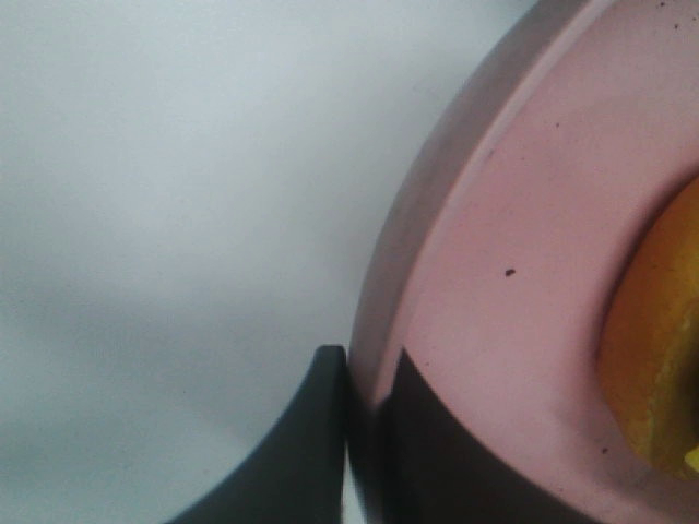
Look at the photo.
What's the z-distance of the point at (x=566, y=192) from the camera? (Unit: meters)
0.127 m
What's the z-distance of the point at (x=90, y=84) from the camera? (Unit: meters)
0.160 m
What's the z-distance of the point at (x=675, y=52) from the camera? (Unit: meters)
0.117 m
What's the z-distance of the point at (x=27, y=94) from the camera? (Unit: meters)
0.153 m
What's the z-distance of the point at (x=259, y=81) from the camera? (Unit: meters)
0.184 m
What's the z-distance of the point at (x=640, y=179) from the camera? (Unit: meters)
0.135 m
